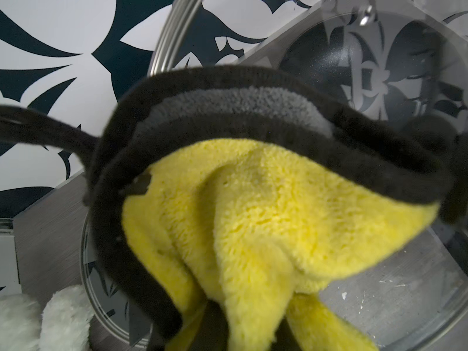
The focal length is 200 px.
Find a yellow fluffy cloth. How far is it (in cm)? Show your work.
Pixel: (247, 225)
Endpoints: (278, 325), (281, 147)
Span in the image = √((281 − 278)² + (325 − 147)²) = 178 px
True span ≈ 5.2 cm
Distance from the camera = focal length × true span ÷ span in the image = 200 × 5.2 ÷ 178 = 5.8 cm
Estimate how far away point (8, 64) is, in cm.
30.5
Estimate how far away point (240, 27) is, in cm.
47.8
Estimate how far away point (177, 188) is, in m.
0.069
